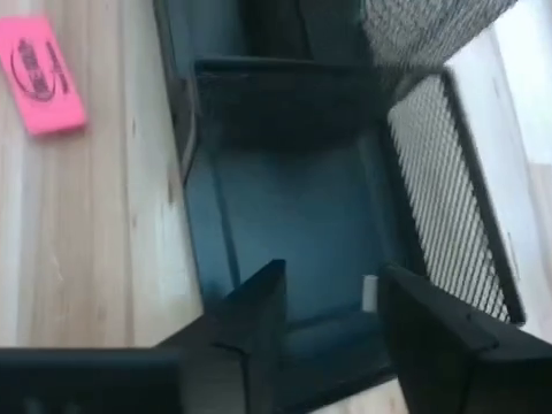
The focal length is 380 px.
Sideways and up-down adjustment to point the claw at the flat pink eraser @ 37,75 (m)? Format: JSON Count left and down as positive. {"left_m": 0.106, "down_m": -0.054}
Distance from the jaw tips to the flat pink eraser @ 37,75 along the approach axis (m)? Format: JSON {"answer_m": 0.049}
